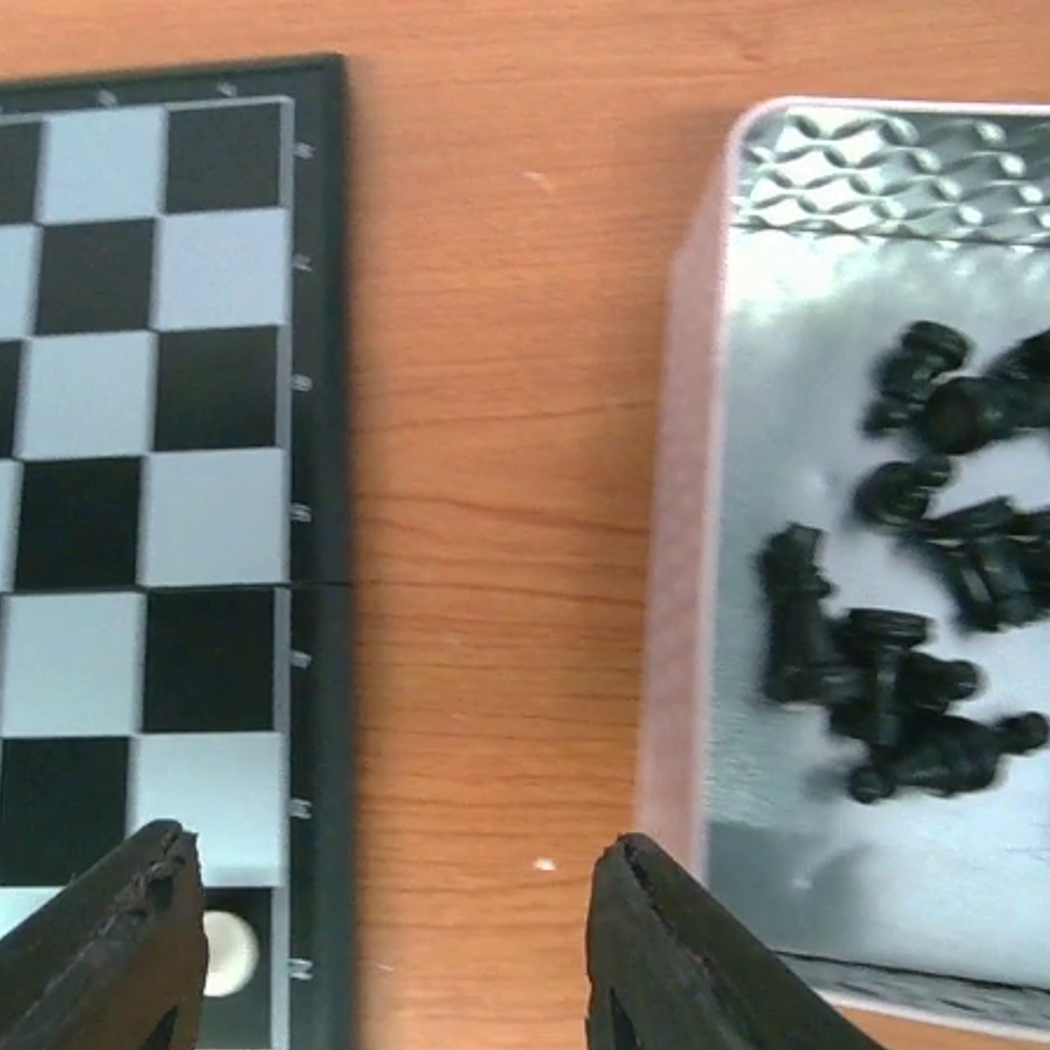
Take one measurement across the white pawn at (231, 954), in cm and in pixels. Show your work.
Physical size ≈ 1.5 cm
Opposite edges: (231, 915), (231, 992)
Apparent size = 992 - 915 = 77 px
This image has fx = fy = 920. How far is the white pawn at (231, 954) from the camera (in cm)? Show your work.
Distance = focal length · physical size / apparent size = 920 · 1.5 / 77 = 17.9 cm
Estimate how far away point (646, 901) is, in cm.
7.6
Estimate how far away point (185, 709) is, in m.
0.20
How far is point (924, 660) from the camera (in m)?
0.19
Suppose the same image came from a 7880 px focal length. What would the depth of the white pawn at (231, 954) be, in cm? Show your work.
Distance = focal length · physical size / apparent size = 7880 · 1.5 / 77 = 153.5 cm
